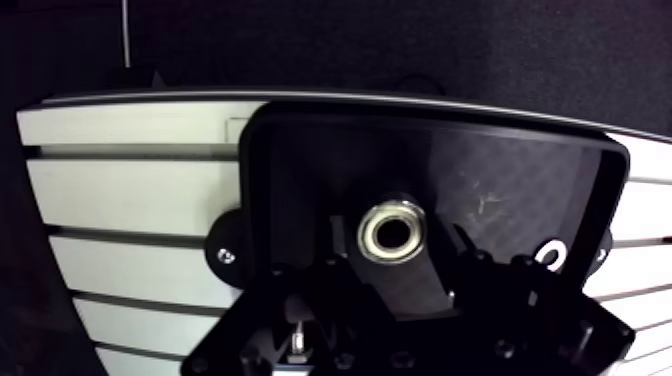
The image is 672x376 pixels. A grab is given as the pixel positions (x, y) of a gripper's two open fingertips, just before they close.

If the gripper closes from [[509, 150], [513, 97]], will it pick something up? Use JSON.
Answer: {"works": true}

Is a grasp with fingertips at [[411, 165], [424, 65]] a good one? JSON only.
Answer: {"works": true}

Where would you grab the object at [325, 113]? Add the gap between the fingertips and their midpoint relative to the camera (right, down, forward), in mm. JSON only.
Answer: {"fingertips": [[469, 151], [481, 89]], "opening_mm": 29, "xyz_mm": [69, -32, 159]}

